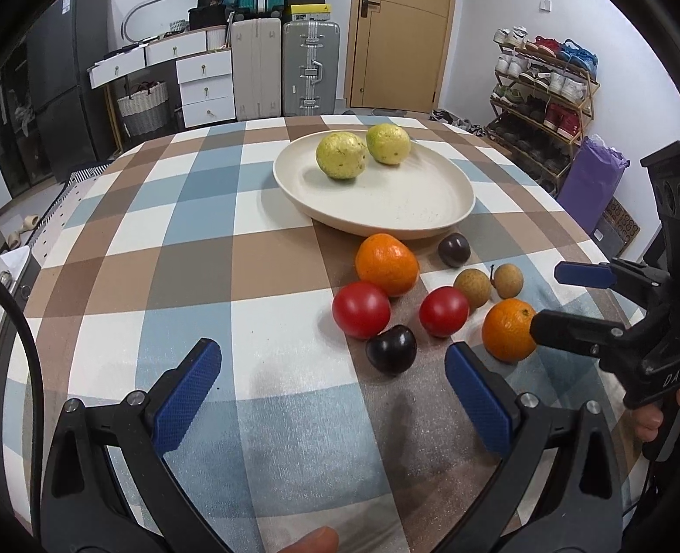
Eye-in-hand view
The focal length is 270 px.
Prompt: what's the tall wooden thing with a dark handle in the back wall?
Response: a door

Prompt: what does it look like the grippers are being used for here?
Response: picking up and sorting fruit

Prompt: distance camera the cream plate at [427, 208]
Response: 27.0 cm

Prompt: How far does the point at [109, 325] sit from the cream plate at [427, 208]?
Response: 31.9 cm

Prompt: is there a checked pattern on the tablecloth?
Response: yes, it's checked

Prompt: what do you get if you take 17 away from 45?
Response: 45 minus 17 is 28.

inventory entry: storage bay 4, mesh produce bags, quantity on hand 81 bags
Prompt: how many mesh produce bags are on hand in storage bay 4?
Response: there are 81 mesh produce bags on hand.

